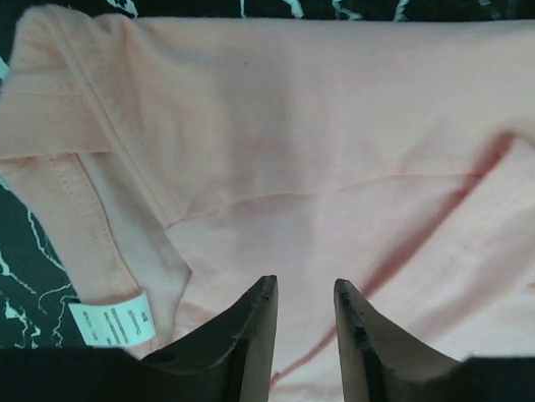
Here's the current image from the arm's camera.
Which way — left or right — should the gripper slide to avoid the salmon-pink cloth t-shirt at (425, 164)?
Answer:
left
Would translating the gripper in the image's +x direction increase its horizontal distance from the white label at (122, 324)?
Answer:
yes
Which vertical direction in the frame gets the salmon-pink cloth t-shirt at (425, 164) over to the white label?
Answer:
down
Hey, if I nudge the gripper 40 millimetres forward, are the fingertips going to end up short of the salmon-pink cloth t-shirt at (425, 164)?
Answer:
yes
